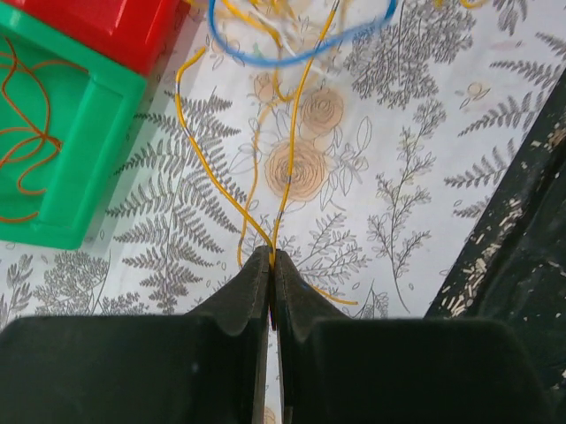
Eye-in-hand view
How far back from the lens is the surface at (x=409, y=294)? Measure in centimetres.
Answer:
21.5 centimetres
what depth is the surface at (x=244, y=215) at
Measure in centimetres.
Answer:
23.2 centimetres
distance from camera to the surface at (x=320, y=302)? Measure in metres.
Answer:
0.088 metres
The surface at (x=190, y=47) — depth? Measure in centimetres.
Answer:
23.3 centimetres
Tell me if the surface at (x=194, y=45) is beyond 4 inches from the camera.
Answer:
yep
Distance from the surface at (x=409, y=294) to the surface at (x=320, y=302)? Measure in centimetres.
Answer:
14.9 centimetres
